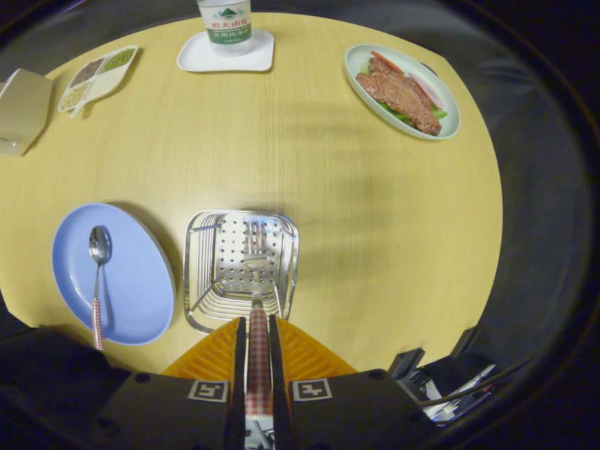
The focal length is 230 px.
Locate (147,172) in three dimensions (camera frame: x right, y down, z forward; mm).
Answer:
(-184, -78, 225)

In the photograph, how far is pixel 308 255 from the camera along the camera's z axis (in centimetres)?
26.0

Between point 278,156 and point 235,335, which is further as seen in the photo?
point 278,156

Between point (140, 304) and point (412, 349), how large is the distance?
43.0 cm

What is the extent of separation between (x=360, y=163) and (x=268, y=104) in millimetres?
139

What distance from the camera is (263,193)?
24.9 centimetres

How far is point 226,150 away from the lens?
240 mm

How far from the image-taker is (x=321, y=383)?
6.4 cm

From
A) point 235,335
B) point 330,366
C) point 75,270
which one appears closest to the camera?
point 330,366

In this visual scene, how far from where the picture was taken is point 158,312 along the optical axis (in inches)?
8.70

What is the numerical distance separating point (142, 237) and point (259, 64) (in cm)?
30.4

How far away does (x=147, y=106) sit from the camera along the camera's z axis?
0.711 ft

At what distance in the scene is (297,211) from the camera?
0.255m

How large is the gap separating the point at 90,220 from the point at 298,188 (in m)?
0.272

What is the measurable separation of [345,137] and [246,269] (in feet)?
0.697

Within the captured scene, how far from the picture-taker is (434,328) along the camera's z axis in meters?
0.302

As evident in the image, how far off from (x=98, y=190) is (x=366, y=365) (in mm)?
501

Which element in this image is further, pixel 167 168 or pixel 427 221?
pixel 427 221

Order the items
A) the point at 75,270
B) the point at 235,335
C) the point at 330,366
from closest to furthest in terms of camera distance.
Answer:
the point at 330,366 → the point at 235,335 → the point at 75,270

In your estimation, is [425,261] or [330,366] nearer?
[330,366]

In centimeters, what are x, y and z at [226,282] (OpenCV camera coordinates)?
(-7.9, 7.3, 23.1)

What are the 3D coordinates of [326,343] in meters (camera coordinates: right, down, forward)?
(0.043, 0.184, 0.272)

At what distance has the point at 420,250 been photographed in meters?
0.283
